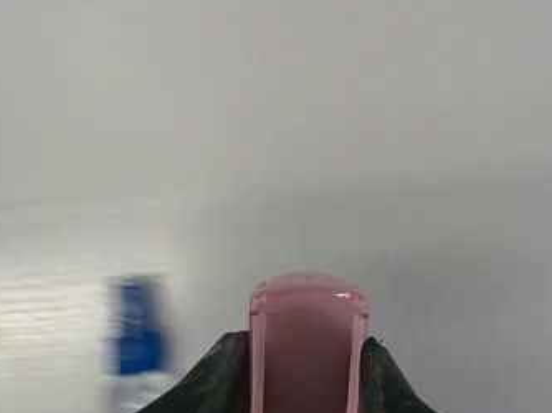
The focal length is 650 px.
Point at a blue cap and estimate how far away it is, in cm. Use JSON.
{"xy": [139, 351], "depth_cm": 28.1}
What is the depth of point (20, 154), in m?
0.27
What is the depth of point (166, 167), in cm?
28.2
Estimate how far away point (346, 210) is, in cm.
29.5
